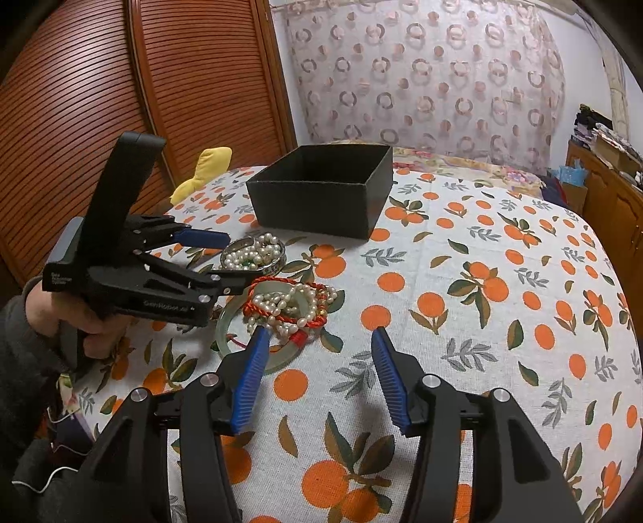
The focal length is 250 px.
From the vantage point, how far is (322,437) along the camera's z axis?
111mm

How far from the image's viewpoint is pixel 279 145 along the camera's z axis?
1.252 metres

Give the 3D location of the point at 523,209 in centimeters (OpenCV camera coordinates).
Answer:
(26.3, -8.0, 23.2)

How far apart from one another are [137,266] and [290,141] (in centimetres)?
155.0

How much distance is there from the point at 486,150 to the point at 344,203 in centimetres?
203.5

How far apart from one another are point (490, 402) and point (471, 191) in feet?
0.986

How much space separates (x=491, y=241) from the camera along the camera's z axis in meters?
0.200

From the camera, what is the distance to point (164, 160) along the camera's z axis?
702 millimetres

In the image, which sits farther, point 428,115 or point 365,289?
point 428,115

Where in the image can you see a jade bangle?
(241, 346)

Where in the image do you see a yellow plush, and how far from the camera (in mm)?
(205,165), 573 mm

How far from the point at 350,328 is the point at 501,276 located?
13.6cm

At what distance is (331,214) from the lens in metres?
0.222

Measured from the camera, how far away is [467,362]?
0.126m

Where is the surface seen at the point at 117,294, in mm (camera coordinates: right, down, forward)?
(-111, 13, 101)

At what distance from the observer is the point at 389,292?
178 mm

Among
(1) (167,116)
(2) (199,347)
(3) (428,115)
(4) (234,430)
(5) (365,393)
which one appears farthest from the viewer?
(3) (428,115)

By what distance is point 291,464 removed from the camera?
101 mm

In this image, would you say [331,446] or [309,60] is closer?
[331,446]
